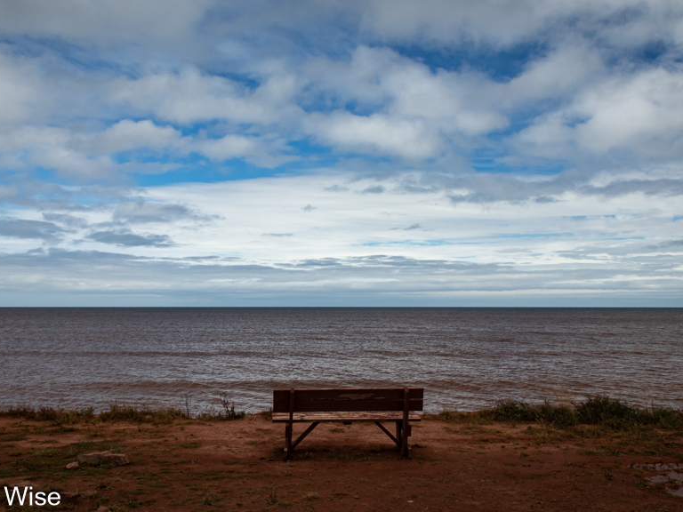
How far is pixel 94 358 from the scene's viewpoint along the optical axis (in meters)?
31.3

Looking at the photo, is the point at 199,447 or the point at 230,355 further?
the point at 230,355

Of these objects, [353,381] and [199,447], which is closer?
[199,447]

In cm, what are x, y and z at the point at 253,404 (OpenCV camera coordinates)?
(-310, 526, 1659)

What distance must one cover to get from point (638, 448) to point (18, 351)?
41036 millimetres

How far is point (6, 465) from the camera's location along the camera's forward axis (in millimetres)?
7454

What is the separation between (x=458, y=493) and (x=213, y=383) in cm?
1655

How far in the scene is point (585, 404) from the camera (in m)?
11.8

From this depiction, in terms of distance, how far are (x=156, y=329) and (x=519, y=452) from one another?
219 feet

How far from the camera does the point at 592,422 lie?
11.0m

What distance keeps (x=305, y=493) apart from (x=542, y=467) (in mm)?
3908

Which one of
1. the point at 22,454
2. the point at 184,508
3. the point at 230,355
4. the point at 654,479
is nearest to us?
the point at 184,508

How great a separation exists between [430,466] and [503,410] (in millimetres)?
5163

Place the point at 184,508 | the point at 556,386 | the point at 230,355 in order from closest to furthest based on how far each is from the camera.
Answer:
the point at 184,508
the point at 556,386
the point at 230,355

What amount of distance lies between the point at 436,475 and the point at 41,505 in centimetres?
530

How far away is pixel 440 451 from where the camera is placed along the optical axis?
28.3 feet

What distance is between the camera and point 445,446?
8972 mm

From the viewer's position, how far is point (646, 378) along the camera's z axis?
22.9 meters

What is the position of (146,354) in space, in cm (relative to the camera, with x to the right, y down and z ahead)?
(-1443, 731, 3460)

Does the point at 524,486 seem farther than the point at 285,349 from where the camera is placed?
No

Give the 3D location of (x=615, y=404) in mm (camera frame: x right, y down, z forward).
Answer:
(6702, 3656, 11532)

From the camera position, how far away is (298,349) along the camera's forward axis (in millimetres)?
39181

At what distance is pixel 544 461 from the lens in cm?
785
